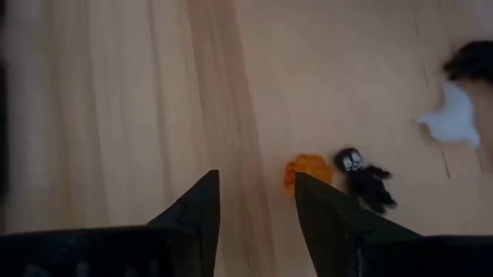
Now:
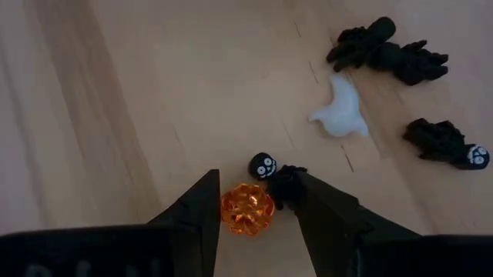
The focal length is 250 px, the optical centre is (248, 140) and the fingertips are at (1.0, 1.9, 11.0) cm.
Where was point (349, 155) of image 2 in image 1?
[449, 162]
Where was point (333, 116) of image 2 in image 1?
[441, 122]
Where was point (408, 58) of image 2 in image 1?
out of view
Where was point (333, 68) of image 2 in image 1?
[449, 76]
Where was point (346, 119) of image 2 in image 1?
[455, 127]
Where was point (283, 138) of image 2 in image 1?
[385, 137]
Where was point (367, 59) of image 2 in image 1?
[488, 73]
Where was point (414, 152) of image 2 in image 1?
out of view
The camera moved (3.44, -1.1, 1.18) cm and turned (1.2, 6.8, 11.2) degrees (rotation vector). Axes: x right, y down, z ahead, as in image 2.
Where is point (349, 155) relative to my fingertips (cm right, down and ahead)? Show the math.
In image 1: (449, 162)
Lens distortion: small
Corrected for the turn = (449, 162) rotated by (-1.2, -6.8, -11.2) degrees = (405, 132)
Shift in x = 405 − 349 = 56 px
Pixels from centre = 405 − 248 = 157 px
Depth = (focal length × move right − pixels from centre × move ahead) / shift = (250 × 3.44 − 157 × 1.18) / 56 = (860 − 185.26) / 56 = 674.74 / 56 = 12.0 cm
Right of the camera = (x − centre x) × depth / focal length = (349 − 248) × 12.0 / 250 = 4.8 cm
Down from the camera = (y − centre y) × depth / focal length = (155 − 140) × 12.0 / 250 = 0.7 cm
Offset = (right, down, depth) − fingertips = (4.8, 0.7, 12.0) − (1.0, 1.9, 11.0) = (3.8, -1.2, 1.0) cm
Would the fingertips close on that exact spot? no
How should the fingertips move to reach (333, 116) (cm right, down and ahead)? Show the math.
In image 1: (441, 122)
Lens distortion: small
Corrected for the turn = (441, 122) rotated by (-1.2, -6.8, -11.2) degrees = (391, 97)
Shift in x = 391 − 333 = 58 px
Pixels from centre = 391 − 248 = 143 px
Depth = (focal length × move right − pixels from centre × move ahead) / shift = (250 × 3.44 − 143 × 1.18) / 58 = (860 − 168.74) / 58 = 691.26 / 58 = 11.9 cm
Right of the camera = (x − centre x) × depth / focal length = (333 − 248) × 11.9 / 250 = 4.0 cm
Down from the camera = (y − centre y) × depth / focal length = (116 − 140) × 11.9 / 250 = -1.1 cm
Offset = (right, down, depth) − fingertips = (4.0, -1.1, 11.9) − (1.0, 1.9, 11.0) = (3.0, -3.0, 0.9) cm
Would the fingertips close on that exact spot? no
